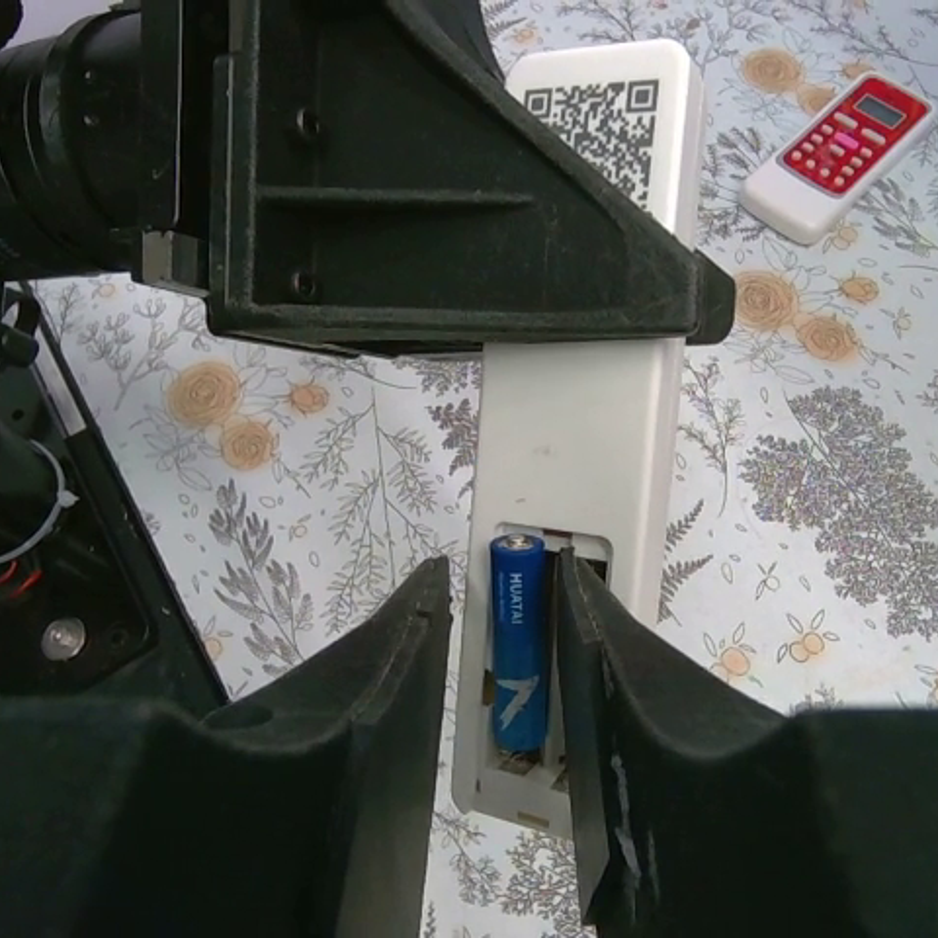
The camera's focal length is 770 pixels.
**What distance separates the battery at (518, 638) from the camera? (Unit: mm)**
143 mm

**Could you work out the distance between the battery at (518, 638) and the remote control at (587, 423)? (Unit: mm)**
42 mm

**How wide is the battery at (518, 638) from the gripper's point of view? (Unit: mm)**
10 mm

**What distance separates the remote control at (587, 423) from the camera? (Unit: mm)**
138 mm

**how long is the battery at (518, 638) actually, not in the image
(Unit: mm)**
45 mm

